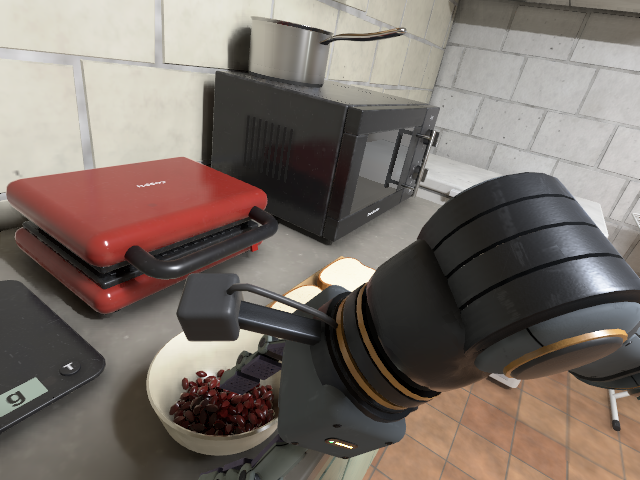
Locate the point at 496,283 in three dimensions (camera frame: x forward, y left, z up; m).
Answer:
(0.122, -0.059, -0.015)

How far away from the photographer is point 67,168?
25.04 inches

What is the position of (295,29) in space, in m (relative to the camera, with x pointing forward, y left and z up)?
(0.716, 0.048, 0.413)

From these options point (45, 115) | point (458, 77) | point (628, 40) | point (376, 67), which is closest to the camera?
point (45, 115)

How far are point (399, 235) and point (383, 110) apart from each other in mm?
294

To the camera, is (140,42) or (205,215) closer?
(205,215)

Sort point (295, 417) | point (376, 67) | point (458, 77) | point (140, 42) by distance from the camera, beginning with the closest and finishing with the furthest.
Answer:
point (295, 417) → point (140, 42) → point (376, 67) → point (458, 77)

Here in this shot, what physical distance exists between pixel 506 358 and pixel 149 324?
445 mm

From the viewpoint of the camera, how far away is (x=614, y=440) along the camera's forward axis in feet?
5.15

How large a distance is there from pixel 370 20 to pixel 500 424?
1.67 meters

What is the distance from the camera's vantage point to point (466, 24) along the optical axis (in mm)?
1888

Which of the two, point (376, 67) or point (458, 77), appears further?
point (458, 77)

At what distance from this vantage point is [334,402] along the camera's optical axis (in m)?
0.16

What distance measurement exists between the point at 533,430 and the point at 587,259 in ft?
5.99

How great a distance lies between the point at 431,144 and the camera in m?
0.87

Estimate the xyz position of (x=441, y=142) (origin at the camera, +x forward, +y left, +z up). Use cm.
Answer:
(212.7, -70.7, 56.8)

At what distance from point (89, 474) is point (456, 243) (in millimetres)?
352

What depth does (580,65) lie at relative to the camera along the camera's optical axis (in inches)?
66.66

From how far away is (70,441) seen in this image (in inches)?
12.74

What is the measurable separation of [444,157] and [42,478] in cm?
205.8

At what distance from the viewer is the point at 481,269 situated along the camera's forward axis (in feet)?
0.42

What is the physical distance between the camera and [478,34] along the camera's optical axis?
6.144ft

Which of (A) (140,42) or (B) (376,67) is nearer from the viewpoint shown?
(A) (140,42)
